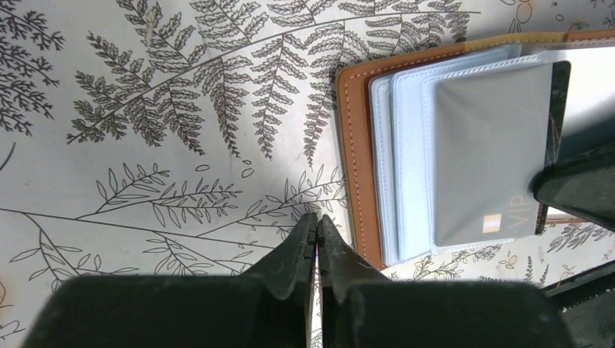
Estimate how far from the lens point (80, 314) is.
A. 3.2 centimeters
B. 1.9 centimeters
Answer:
A. 3.2 centimeters
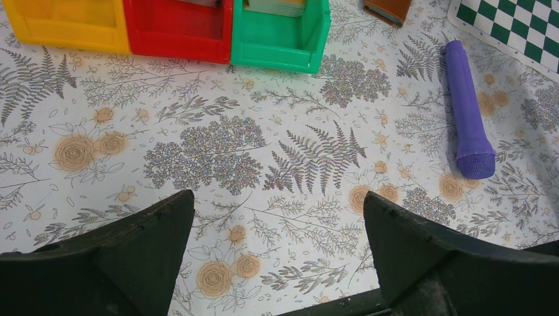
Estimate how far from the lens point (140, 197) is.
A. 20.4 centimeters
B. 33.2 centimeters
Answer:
B. 33.2 centimeters
